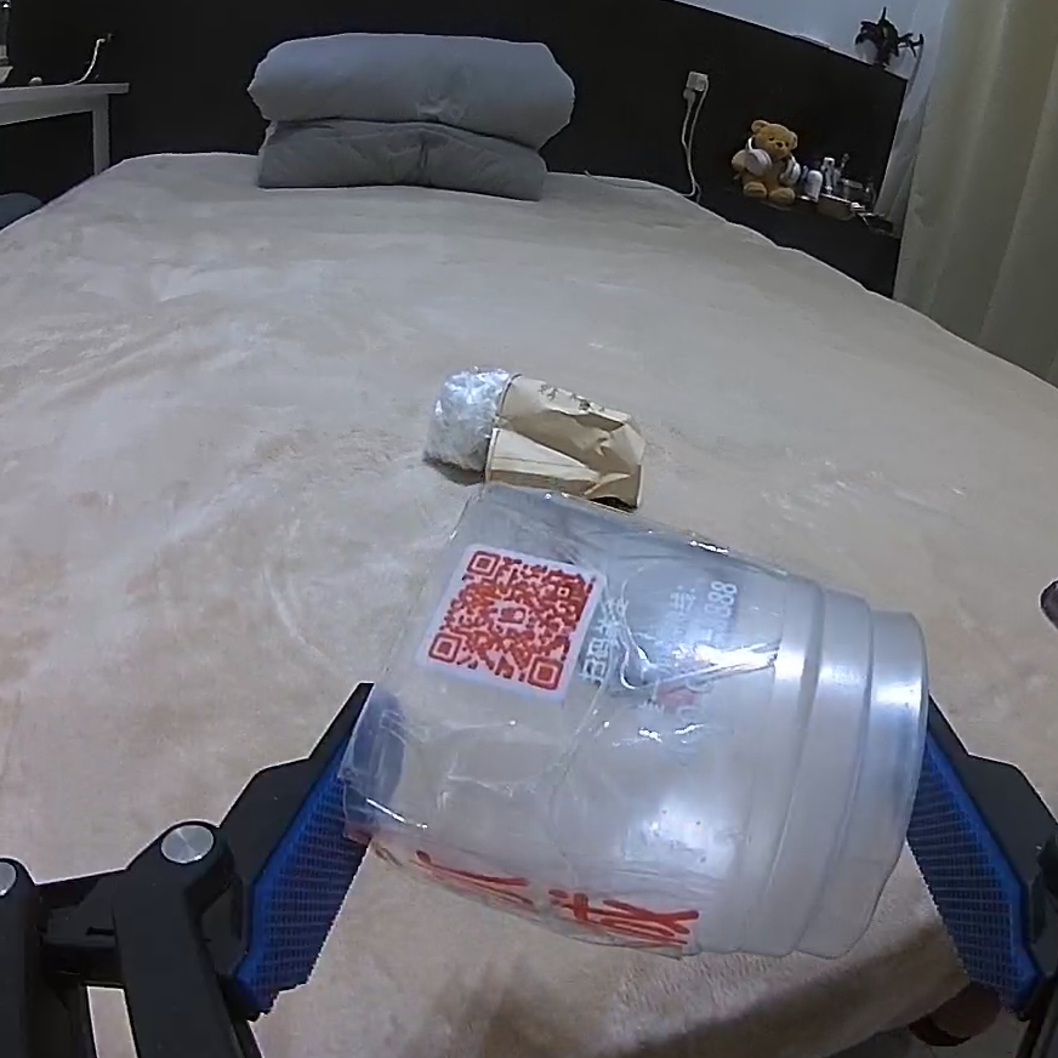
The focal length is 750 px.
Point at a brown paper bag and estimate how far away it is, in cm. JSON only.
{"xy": [553, 441], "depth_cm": 41.1}
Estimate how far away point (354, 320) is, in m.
0.571
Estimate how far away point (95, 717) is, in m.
0.202
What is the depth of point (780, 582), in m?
0.111
